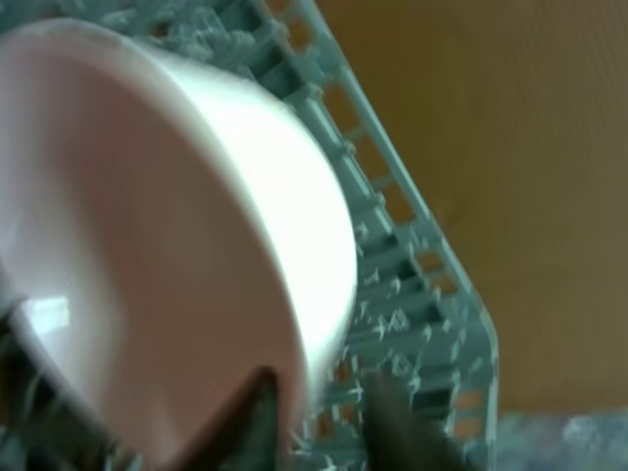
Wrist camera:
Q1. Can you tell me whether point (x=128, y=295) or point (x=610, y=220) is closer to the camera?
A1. point (x=128, y=295)

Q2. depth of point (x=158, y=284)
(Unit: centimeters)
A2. 15.1 cm

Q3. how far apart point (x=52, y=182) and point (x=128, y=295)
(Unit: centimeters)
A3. 4.6 cm

